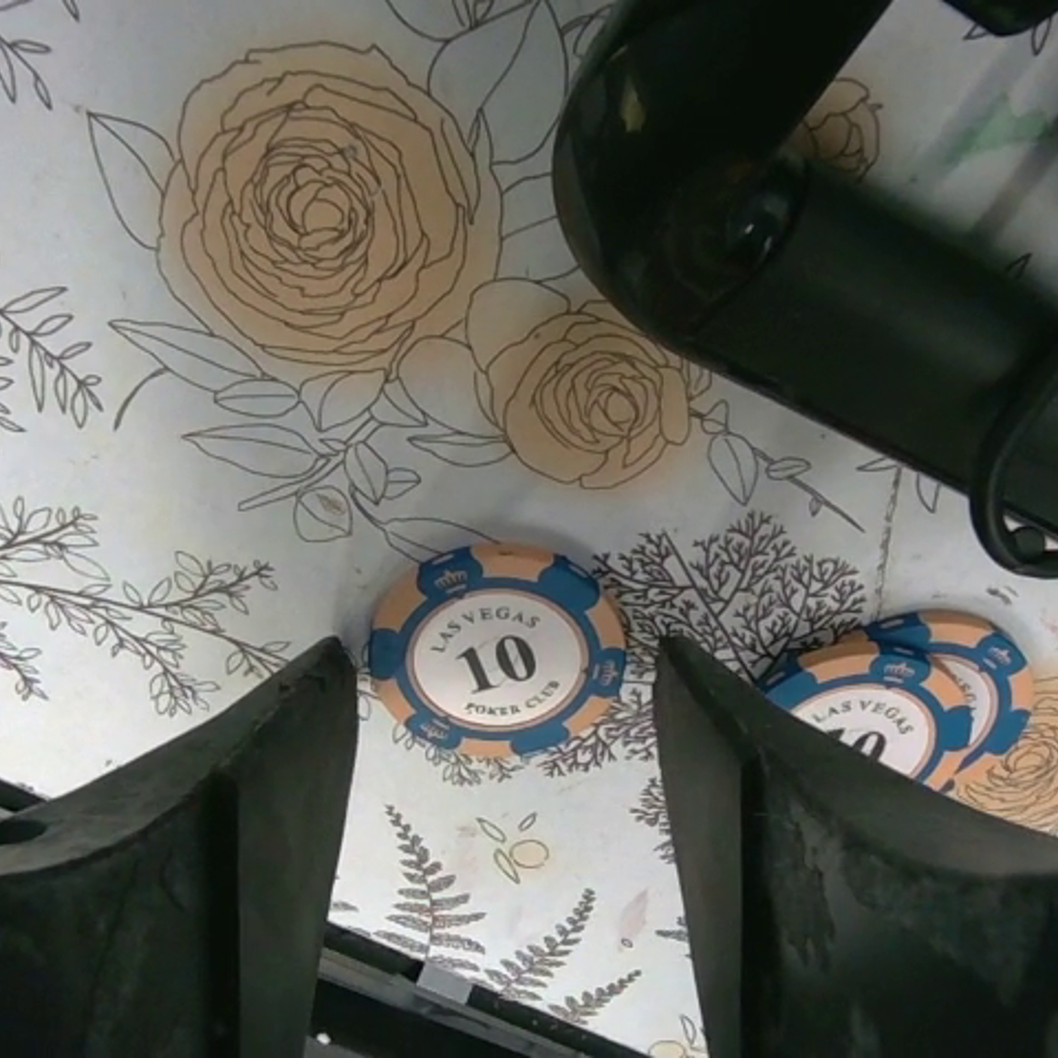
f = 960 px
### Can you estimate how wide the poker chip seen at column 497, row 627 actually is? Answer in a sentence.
Side to side, the width of the poker chip seen at column 497, row 627 is about 3.9 cm.

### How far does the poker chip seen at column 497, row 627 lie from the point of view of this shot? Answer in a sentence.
The poker chip seen at column 497, row 627 sits 14.2 cm from the camera.

